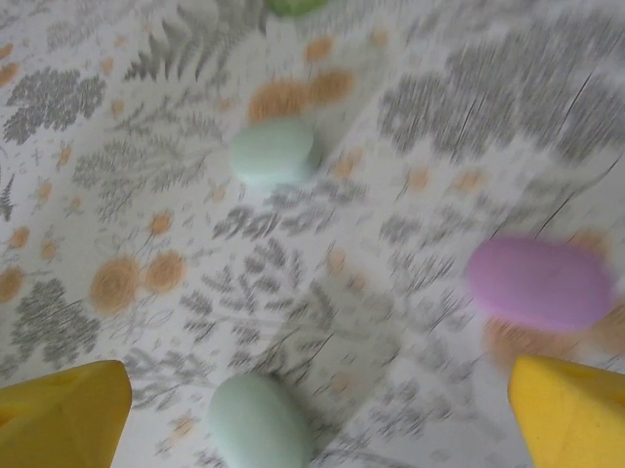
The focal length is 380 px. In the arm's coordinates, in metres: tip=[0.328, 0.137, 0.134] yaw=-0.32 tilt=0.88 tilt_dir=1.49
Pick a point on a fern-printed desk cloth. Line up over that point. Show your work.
Fern-printed desk cloth: at (467, 117)
Going straight down, the gripper lands at: (383, 388)
Gap right in the picture ≈ 0.067 m
Gap up in the picture ≈ 0.152 m
Picture right, in the arm's axes = (cos(yaw), sin(yaw)) = (cos(-0.32), sin(-0.32)) = (0.949, -0.315)
Picture up, in the arm's axes = (-sin(yaw), cos(yaw)) = (0.315, 0.949)
Move = gap right * picture right + gap up * picture up = 0.067 * (0.949, -0.315) + 0.152 * (0.315, 0.949) = (0.111, 0.123) m
New position = tip + move = (0.328, 0.137) + (0.111, 0.123) = (0.439, 0.260) m
Distance to move = sqrt(0.111^2 + 0.123^2) = 0.166 m
Lined up already (within 0.02 m)? 0.166 >= 0.02, so no
